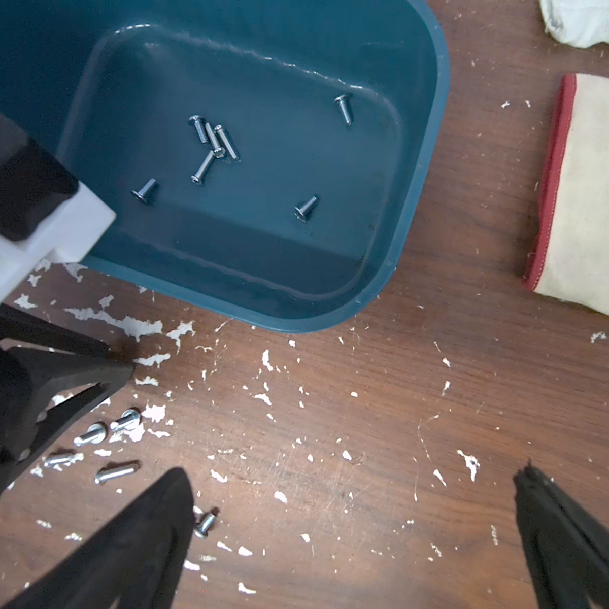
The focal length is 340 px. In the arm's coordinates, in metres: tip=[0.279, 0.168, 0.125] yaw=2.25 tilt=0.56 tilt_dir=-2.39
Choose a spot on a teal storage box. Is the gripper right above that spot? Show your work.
Teal storage box: pixel (262, 52)
Where the gripper would land: (360, 403)
Offset right in the picture ≈ -0.065 m
Offset up in the picture ≈ 0.213 m
Picture right, in the arm's axes = (cos(yaw), sin(yaw)) = (cos(2.25), sin(2.25)) = (-0.628, 0.778)
Picture up, in the arm's axes = (-sin(yaw), cos(yaw)) = (-0.778, -0.628)
Move = offset right * picture right + offset up * picture up = -0.065 * (-0.628, 0.778) + 0.213 * (-0.778, -0.628) = (-0.125, -0.184) m
Target = tip + move = (0.279, 0.168) + (-0.125, -0.184) = (0.154, -0.016) m
Distance to move = sqrt((-0.125)^2 + (-0.184)^2) = 0.222 m
Lined up (within 0.02 m)? 0.222 >= 0.02, so no
